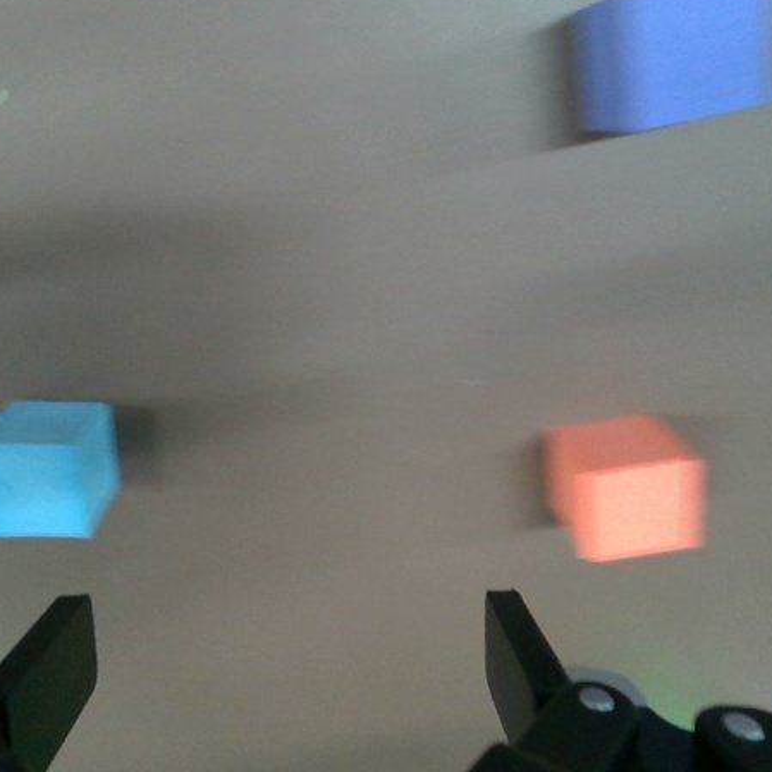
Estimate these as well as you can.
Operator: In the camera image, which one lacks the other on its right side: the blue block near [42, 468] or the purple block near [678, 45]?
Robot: the purple block
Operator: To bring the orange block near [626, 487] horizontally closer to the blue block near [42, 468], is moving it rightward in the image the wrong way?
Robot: yes
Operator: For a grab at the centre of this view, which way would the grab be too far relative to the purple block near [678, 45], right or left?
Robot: left
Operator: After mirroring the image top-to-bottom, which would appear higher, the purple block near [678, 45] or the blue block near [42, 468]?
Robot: the blue block
